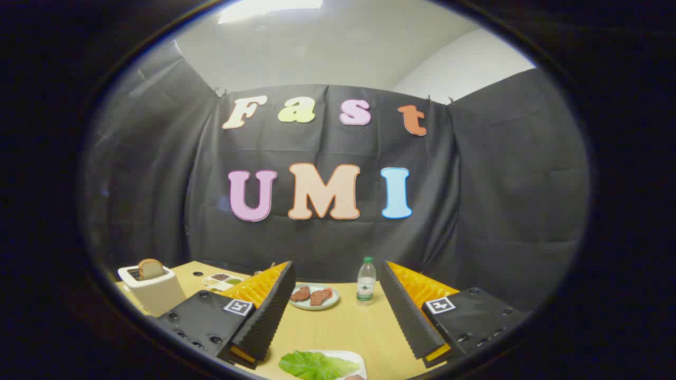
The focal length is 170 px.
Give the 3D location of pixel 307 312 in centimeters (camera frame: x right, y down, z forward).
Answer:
(-11.8, 44.5, 44.6)

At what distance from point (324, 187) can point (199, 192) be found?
78.8 cm

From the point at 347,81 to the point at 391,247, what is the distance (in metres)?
2.320

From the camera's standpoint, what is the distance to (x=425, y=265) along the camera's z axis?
2.827 feet

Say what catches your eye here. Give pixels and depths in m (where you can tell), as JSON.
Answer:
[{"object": "small white dish", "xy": [222, 281], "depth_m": 0.512}, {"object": "white tray", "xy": [357, 357]}, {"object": "pale plate", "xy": [331, 303], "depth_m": 0.491}, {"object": "white toaster", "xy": [154, 293]}, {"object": "small water bottle", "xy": [365, 281]}]

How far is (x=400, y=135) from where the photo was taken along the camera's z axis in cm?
94.6

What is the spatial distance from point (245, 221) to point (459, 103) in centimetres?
168.5

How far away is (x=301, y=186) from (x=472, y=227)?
1.003m

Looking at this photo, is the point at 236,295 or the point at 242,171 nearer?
the point at 236,295

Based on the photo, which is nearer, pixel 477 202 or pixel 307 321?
pixel 307 321

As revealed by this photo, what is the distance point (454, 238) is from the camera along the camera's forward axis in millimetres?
881

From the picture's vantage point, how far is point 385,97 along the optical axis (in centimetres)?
97.7

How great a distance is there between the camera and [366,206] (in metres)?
0.876

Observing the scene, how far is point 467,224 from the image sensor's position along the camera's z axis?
2.729 feet

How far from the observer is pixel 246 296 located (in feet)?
0.240

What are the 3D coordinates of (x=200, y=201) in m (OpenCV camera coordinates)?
(-0.860, 0.032, 0.790)

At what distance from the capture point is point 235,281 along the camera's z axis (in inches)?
21.68

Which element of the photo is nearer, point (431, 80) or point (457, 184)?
point (457, 184)
